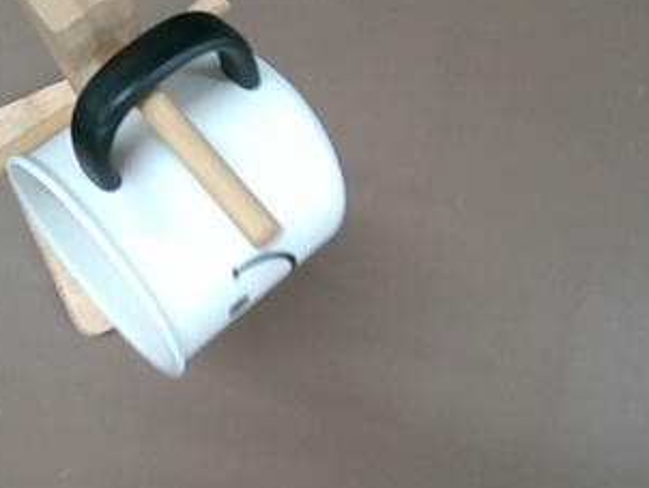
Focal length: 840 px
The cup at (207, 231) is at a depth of 262 mm.
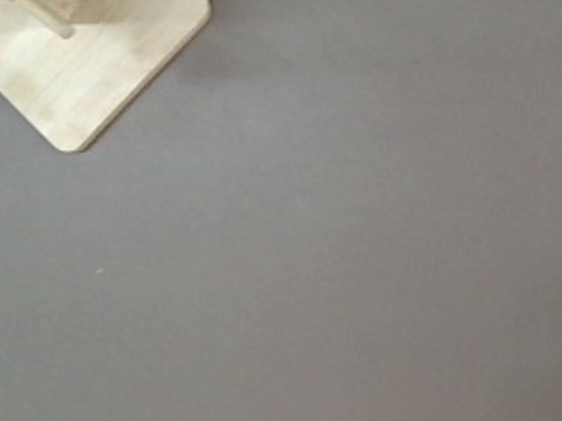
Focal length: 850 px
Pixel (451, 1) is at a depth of 632 mm.
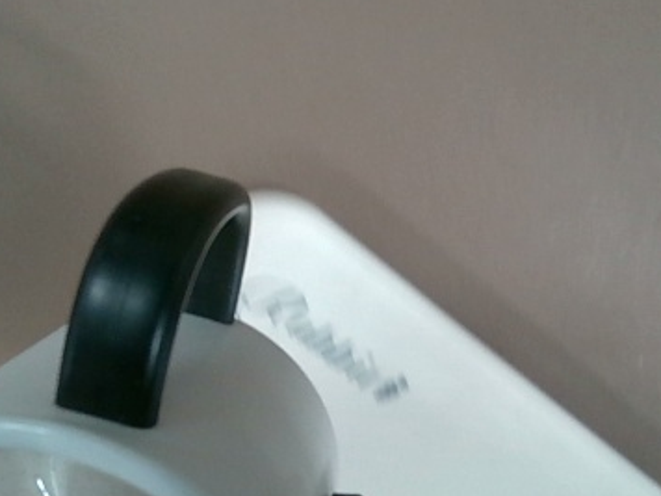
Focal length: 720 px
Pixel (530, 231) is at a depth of 318 mm.
